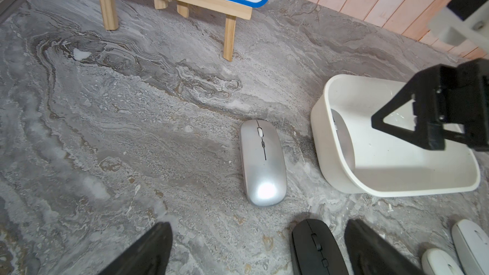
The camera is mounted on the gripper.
Is the black mouse located at [319, 265] positioned to the left or right of the gripper in this frame? Tell me briefly. For the black mouse located at [319, 265], it's right.
I want to know the distance between the gripper fingertips and the outer silver mouse located at [262, 154]. Tell me briefly. 13.9 centimetres away.
to point at the white mouse located at [476, 246] how must the gripper move in left right and up down
Tell me briefly. About 34.2 centimetres to the right and 20.4 centimetres down.
Vertical misalignment, gripper frame, to the black mouse located at [319, 265]: how much and which way? Tell me briefly. Looks like 12.8 centimetres down.
How much more forward travel do the fingers need to be level with the black mouse located at [319, 265]? Tell me briefly. Approx. 4.9 centimetres.
